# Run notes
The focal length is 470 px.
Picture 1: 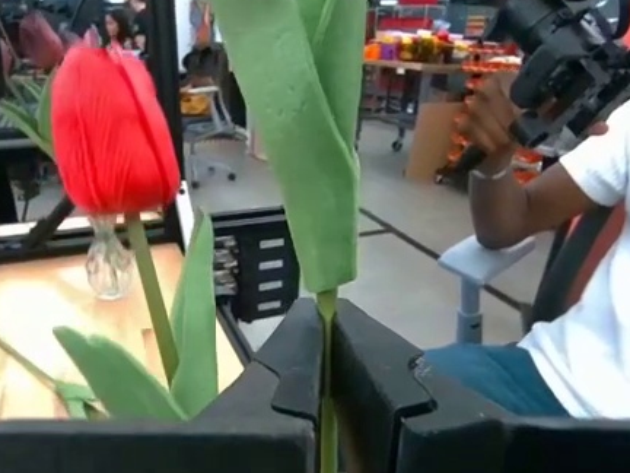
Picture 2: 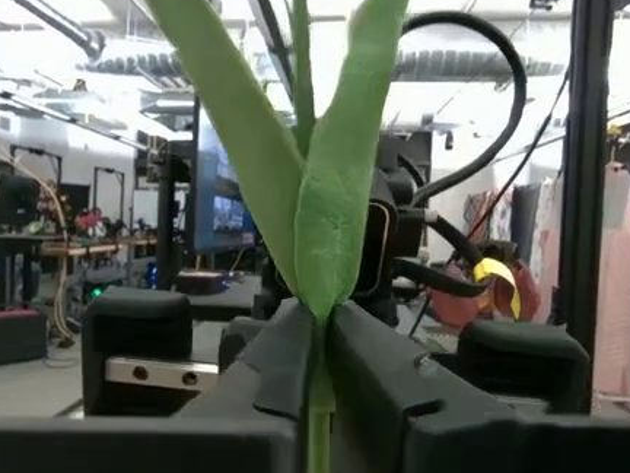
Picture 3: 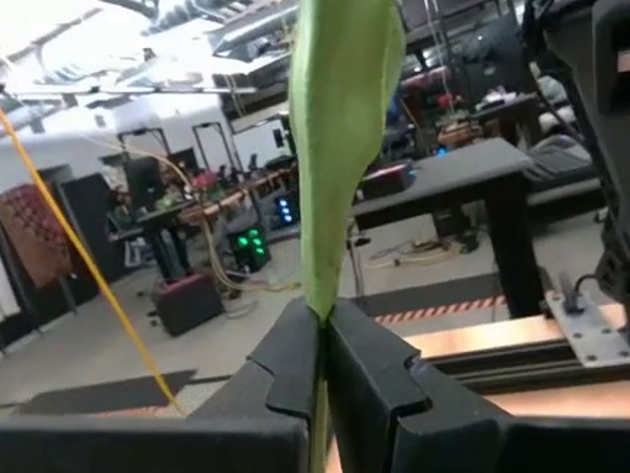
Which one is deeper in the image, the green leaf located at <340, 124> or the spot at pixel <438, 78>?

the spot at pixel <438, 78>

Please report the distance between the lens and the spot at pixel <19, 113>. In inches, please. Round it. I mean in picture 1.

18 inches

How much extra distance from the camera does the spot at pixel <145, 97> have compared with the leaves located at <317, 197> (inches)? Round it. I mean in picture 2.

210 inches

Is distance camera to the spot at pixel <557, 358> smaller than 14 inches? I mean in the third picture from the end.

no

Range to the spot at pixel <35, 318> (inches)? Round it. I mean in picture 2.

142 inches

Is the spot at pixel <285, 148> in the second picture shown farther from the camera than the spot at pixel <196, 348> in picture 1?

no

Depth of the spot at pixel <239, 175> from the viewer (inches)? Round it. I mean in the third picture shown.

211 inches

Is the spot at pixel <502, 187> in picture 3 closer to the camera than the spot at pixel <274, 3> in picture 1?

no

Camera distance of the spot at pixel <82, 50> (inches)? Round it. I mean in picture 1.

5 inches

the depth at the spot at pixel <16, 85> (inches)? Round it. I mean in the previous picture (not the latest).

192 inches

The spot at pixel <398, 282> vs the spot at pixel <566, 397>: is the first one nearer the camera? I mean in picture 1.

no

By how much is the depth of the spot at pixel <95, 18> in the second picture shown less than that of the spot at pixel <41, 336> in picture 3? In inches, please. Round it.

34 inches

